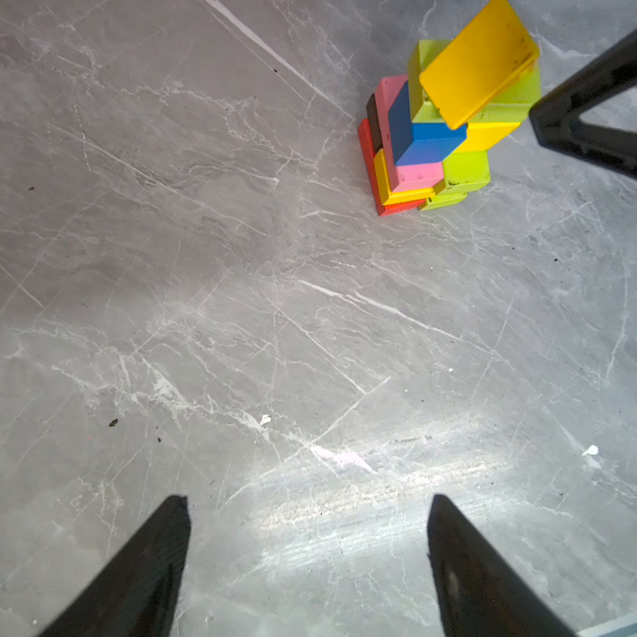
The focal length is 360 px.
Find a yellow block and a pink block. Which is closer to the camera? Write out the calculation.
Yellow block: pixel (492, 51), depth ~ 14.8 cm
Pink block: pixel (407, 178), depth ~ 21.0 cm
Compare the depths: 14.8 < 21.0
Closer to the camera: yellow block
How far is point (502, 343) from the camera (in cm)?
26.5
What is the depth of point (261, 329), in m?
0.24
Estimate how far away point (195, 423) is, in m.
0.24
